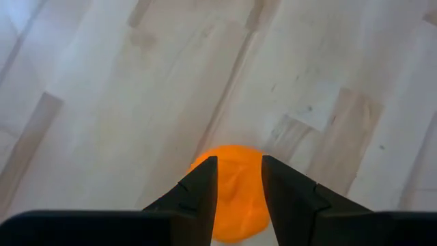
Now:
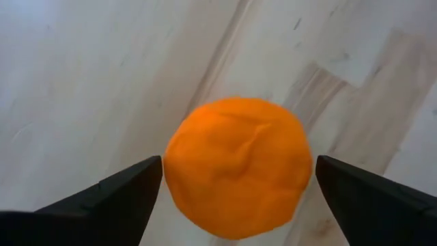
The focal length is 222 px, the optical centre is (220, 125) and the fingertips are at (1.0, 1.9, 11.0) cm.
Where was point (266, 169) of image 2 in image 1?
[247, 194]
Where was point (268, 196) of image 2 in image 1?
[249, 212]
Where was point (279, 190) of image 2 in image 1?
[257, 208]
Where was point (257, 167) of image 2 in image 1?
[241, 193]
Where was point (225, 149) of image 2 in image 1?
[220, 182]
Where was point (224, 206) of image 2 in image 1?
[221, 219]
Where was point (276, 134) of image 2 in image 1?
[252, 172]
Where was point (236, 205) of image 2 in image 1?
[229, 218]
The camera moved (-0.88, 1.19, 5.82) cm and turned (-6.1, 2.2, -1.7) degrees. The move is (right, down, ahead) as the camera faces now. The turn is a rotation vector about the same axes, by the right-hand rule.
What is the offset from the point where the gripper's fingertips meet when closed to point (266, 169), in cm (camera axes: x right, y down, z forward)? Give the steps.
Same point in image 1: (247, 194)
Lens distortion: small
With the camera's turn undone = (247, 194) rotated by (6.1, -2.2, 1.7) degrees = (236, 169)
Disparity in x = 236 - 266 = -30 px
Pixels from centre = 236 - 220 = 16 px
Depth = (focal length * move right - pixels from centre * move ahead) / disparity = (222 * (-0.88) - 16 * 5.82) / (-30) = (-195.36 - 93.12) / (-30) = -288.48 / (-30) = 9.6 cm
Right of the camera = (x - centre x) * depth / focal length = (266 - 220) * 9.6 / 222 = 2.0 cm
Down from the camera = (y - centre y) * depth / focal length = (169 - 125) * 9.6 / 222 = 1.9 cm
From the fingertips = (right, down, depth) - fingertips = (2.0, 1.9, 9.6) - (1.0, 1.9, 11.0) = (1.0, 0.0, -1.4) cm
Between the fingers? yes
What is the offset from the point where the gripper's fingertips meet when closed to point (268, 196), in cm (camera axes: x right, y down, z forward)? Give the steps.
Same point in image 1: (249, 212)
Lens distortion: small
With the camera's turn undone = (249, 212) rotated by (6.1, -2.2, 1.7) degrees = (237, 186)
Disparity in x = 237 - 268 = -31 px
Pixels from centre = 237 - 220 = 17 px
Depth = (focal length * move right - pixels from centre * move ahead) / disparity = (222 * (-0.88) - 17 * 5.82) / (-31) = (-195.36 - 98.94) / (-31) = -294.3 / (-31) = 9.5 cm
Right of the camera = (x - centre x) * depth / focal length = (268 - 220) * 9.5 / 222 = 2.1 cm
Down from the camera = (y - centre y) * depth / focal length = (196 - 125) * 9.5 / 222 = 3.0 cm
From the fingertips = (right, down, depth) - fingertips = (2.1, 3.0, 9.5) - (1.0, 1.9, 11.0) = (1.1, 1.1, -1.5) cm
Between the fingers? yes
